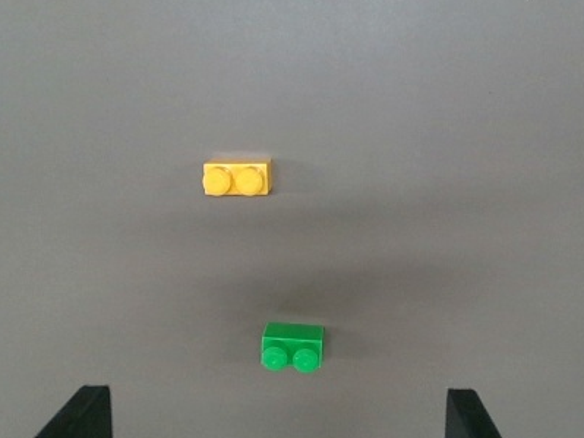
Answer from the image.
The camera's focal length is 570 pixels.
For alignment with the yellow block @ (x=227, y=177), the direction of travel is left.
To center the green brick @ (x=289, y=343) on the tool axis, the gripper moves 2 centimeters to the left and 14 centimeters down.
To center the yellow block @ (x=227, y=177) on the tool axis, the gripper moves 8 centimeters to the left and 4 centimeters up.
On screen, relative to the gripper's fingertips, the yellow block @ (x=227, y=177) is higher.
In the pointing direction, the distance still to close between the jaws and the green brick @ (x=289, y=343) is 41 centimeters.
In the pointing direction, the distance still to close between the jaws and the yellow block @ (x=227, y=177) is 39 centimeters.
